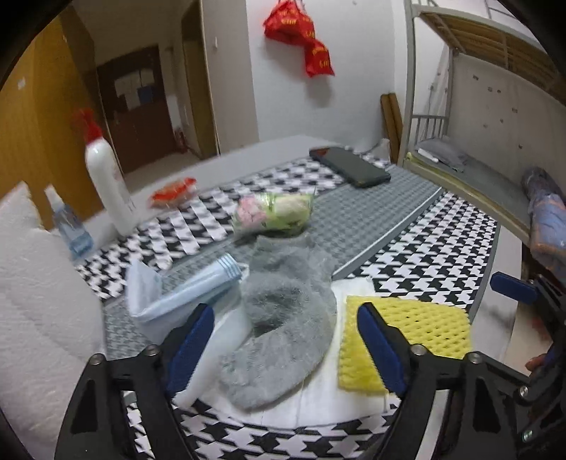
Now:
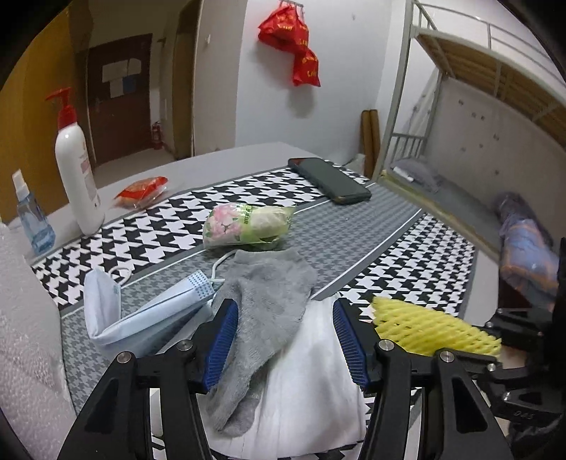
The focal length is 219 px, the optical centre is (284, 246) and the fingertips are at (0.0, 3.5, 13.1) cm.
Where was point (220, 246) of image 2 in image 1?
[249, 233]
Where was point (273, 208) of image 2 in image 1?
[295, 196]
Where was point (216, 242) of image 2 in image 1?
[245, 230]
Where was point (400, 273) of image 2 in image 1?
[420, 249]
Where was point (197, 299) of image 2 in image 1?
[226, 279]
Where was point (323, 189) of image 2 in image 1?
[343, 174]
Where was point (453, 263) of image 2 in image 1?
[474, 238]
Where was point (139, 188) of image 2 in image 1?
[169, 190]
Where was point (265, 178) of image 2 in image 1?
[288, 169]
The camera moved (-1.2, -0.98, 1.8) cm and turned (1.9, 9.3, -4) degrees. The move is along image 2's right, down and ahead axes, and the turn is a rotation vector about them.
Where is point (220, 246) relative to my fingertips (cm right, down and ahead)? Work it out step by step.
Same point in image 1: (249, 233)
Lens distortion: small
Corrected for the turn = (249, 233) rotated by (-1.9, -9.3, 4) degrees = (212, 236)
Shift in y = 236 − 246 = -10 px
Pixels from centre = 236 − 246 = -10 px
Depth = (focal length × move down − pixels from centre × move ahead) ÷ shift = (219 × (-0.98) − (-10) × 1.8) ÷ (-10) = (-214.62 − (-18)) ÷ (-10) = -196.62 ÷ (-10) = 19.7 cm
Right of the camera ≈ -6.0 cm
Down from the camera ≈ 0.0 cm
Offset = (right, down, depth) − fingertips = (-6.0, 0.0, 19.7) − (0.0, 3.5, 13.1) = (-6.0, -3.5, 6.6) cm
Is that point where the fingertips would close? no
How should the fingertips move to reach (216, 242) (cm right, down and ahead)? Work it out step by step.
Same point in image 1: (245, 230)
Lens distortion: small
Corrected for the turn = (245, 230) rotated by (-1.9, -9.3, 4) degrees = (208, 233)
Shift in y = 233 − 242 = -9 px, too small to triangulate
Depth by eye ≈ 19.4 cm
Right of the camera ≈ -6.3 cm
Down from the camera ≈ -0.4 cm
Offset = (right, down, depth) − fingertips = (-6.3, -0.4, 19.4) − (0.0, 3.5, 13.1) = (-6.3, -3.9, 6.3) cm
Is that point where the fingertips would close? no
